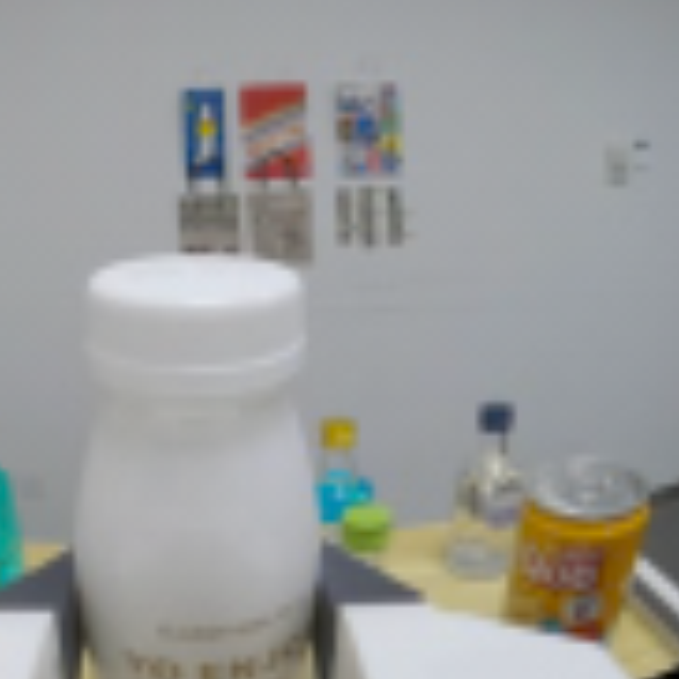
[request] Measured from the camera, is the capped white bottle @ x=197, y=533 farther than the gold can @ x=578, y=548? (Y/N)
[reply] N
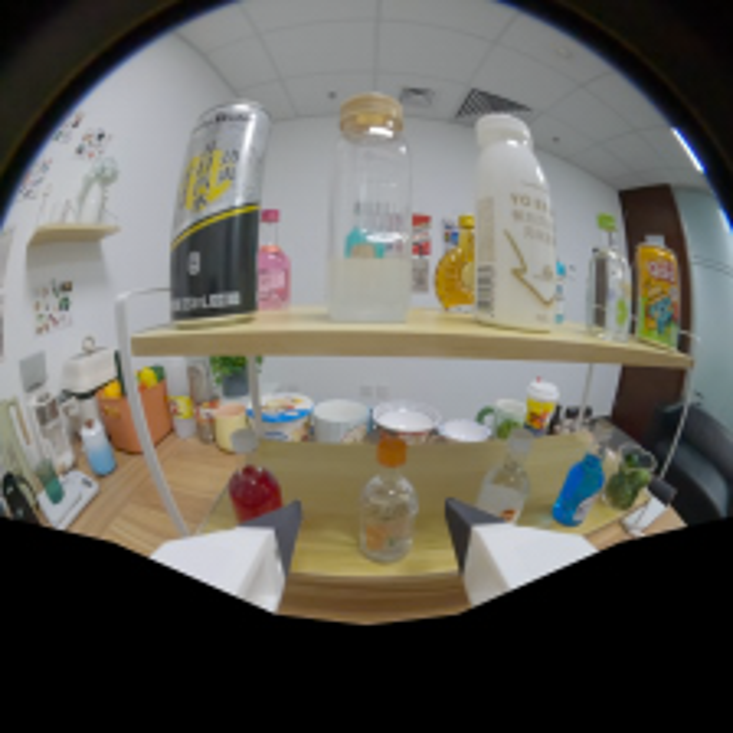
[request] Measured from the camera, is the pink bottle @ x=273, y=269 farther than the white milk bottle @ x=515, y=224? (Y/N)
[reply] Y
